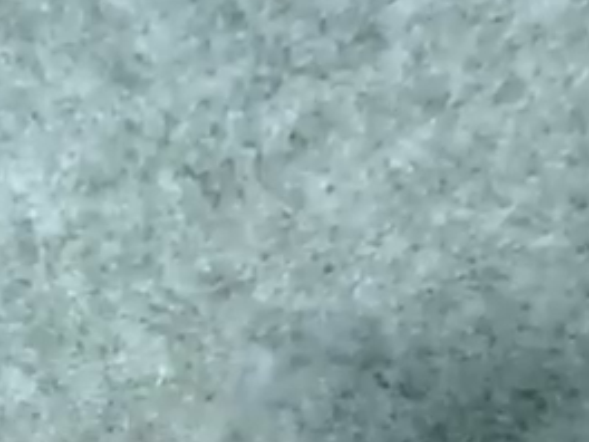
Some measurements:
Estimate how far from the lens point (221, 378) is.
Options: 23.7 centimeters | 14.4 centimeters
Answer: 14.4 centimeters
If I'm looking through this camera, how far away is point (103, 425)?
Options: 29.0 centimeters | 14.8 centimeters
Answer: 14.8 centimeters
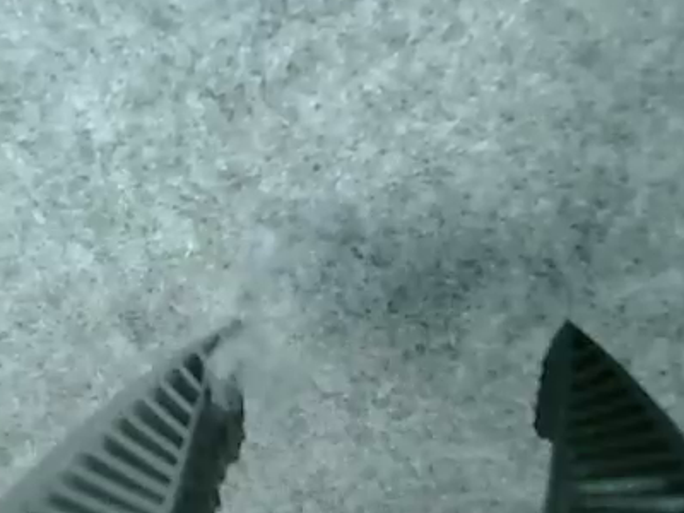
Estimate how far from the lens point (430, 373) is.
Options: 16.2 centimeters | 28.7 centimeters
Answer: 16.2 centimeters
If I'm looking through this camera, how far away is point (520, 106)?
Options: 13.1 centimeters | 56.0 centimeters | 115.8 centimeters | 27.1 centimeters
Answer: 13.1 centimeters
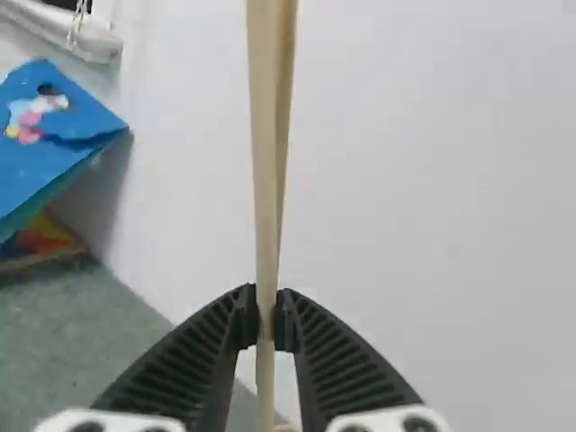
Estimate how far from the lens point (469, 30) is.
Options: 48.2 centimeters | 29.1 centimeters
Answer: 29.1 centimeters
If I'm looking through this camera, how far away is point (107, 128)?
Options: 74.5 centimeters | 46.1 centimeters
Answer: 46.1 centimeters
